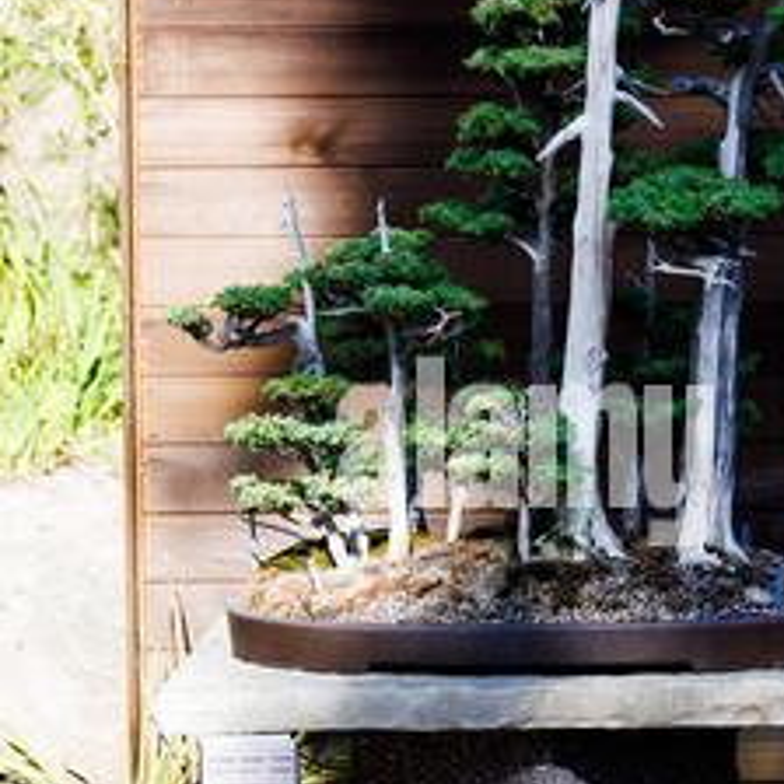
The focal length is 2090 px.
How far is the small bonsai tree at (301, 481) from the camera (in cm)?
335.9
